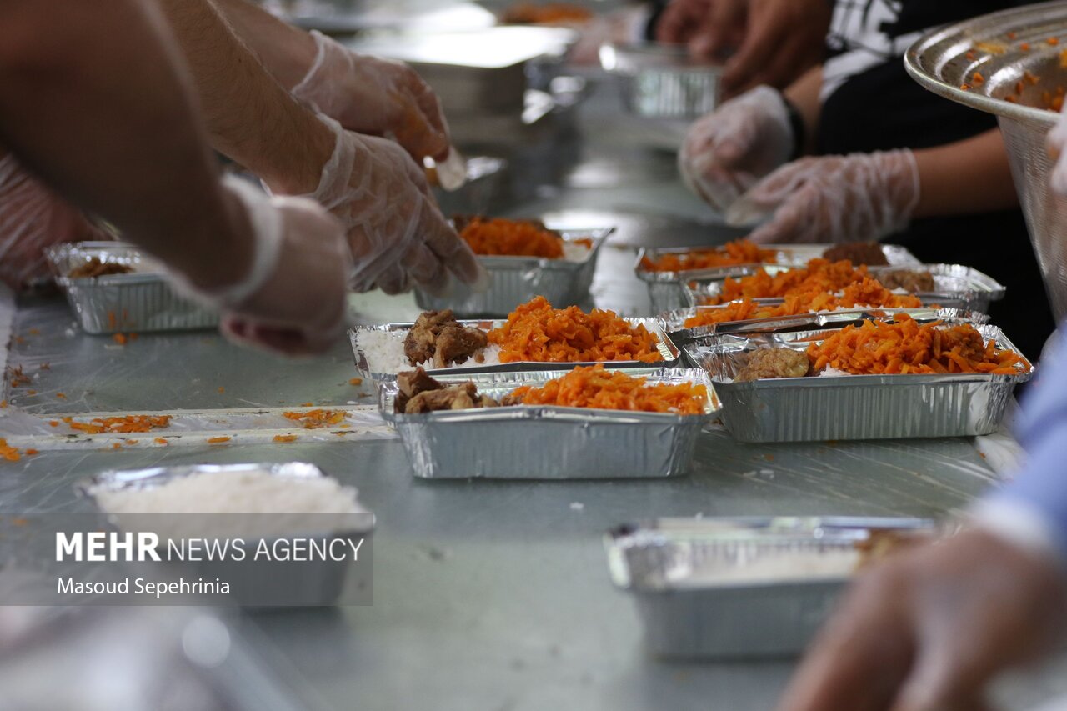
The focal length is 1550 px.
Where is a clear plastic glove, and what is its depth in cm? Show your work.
Location: (834, 200)
Edges: (727, 217), (919, 185)
Span in pixels = sqrt((919 - 727)^2 + (217 - 185)^2) = 195 px
Physical span ≈ 16.0 cm
Distance = focal length * physical span / span in pixels = 1550 * 16.0 / 195 = 127.2 cm
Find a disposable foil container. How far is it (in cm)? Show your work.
Location: (852, 395)
Edges: (688, 357), (1005, 405)
Span in pixels = sqrt((1005 - 688)^2 + (405 - 357)^2) = 321 px
Physical span ≈ 18.8 cm
Distance = focal length * physical span / span in pixels = 1550 * 18.8 / 321 = 90.8 cm
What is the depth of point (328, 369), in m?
1.052
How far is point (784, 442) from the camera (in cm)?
91.6
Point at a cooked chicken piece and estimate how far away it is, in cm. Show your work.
Location: (774, 365)
Edges: (738, 372), (808, 360)
Span in pixels = sqrt((808 - 738)^2 + (372 - 360)^2) = 71 px
Physical span ≈ 4.2 cm
Distance = focal length * physical span / span in pixels = 1550 * 4.2 / 71 = 91.7 cm
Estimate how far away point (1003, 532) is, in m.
0.591
